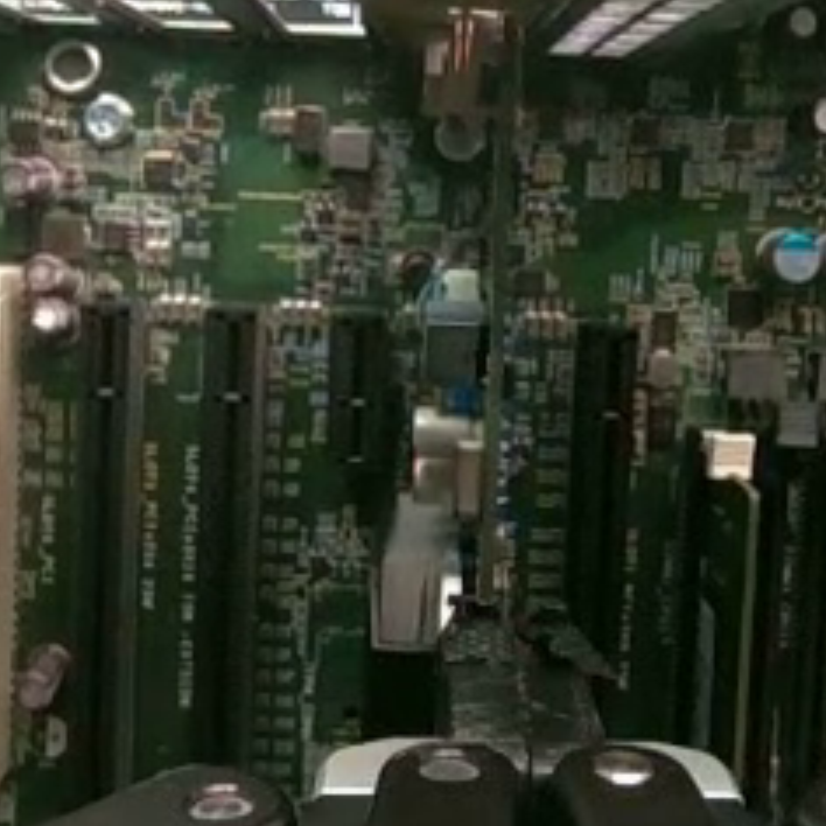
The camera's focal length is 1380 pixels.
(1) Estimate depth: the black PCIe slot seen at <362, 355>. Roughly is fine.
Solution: about 9 inches
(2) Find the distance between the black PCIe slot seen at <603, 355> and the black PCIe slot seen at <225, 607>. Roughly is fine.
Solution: about 3 inches
